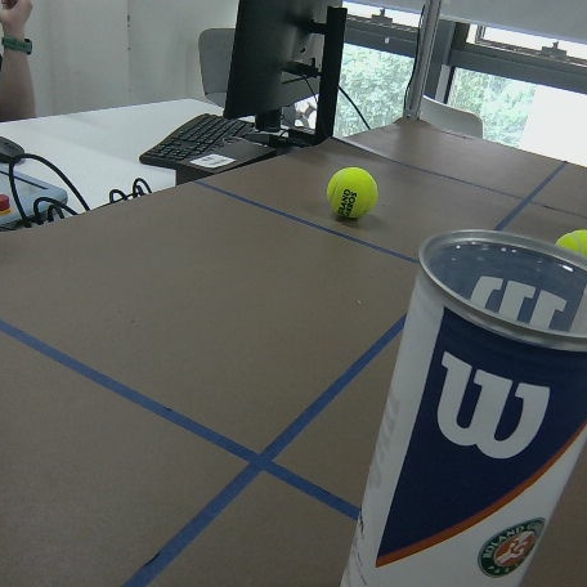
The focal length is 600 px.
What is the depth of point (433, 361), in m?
0.196
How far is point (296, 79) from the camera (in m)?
1.276
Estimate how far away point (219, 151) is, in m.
1.128
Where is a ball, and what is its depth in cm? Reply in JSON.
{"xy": [352, 187], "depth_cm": 79.0}
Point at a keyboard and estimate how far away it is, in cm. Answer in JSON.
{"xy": [207, 131], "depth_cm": 140.4}
